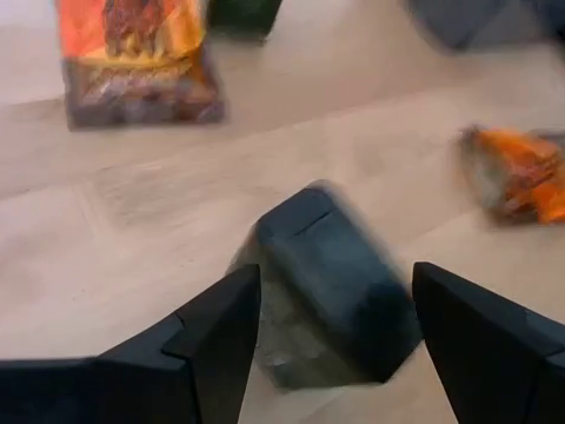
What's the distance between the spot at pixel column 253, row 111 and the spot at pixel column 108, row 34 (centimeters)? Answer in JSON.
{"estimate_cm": 8.7}
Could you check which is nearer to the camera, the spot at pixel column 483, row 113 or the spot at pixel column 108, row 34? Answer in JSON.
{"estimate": "spot at pixel column 108, row 34"}
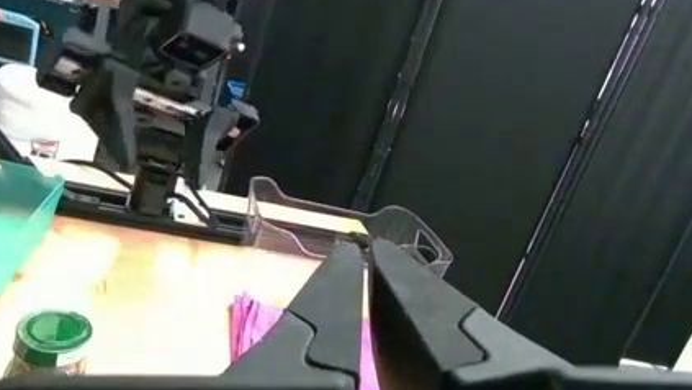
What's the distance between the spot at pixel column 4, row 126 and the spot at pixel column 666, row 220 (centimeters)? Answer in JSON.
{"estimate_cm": 241.7}
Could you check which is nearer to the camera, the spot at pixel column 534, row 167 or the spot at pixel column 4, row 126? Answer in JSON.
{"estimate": "spot at pixel column 534, row 167"}
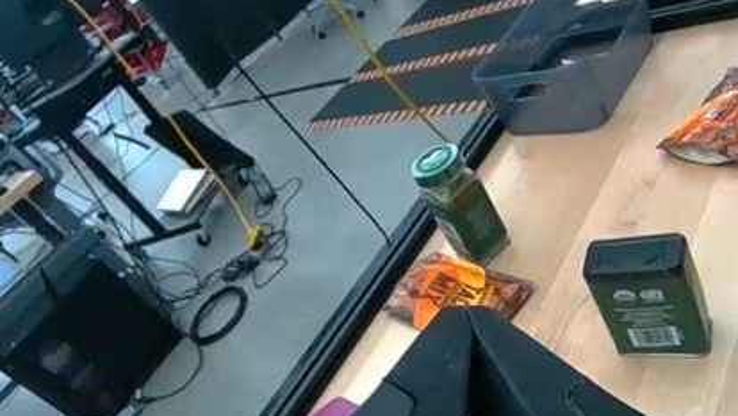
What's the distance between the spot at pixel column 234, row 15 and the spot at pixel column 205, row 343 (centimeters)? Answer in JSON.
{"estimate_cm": 390.7}
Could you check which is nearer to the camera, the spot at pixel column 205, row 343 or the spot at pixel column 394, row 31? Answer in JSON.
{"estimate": "spot at pixel column 205, row 343"}
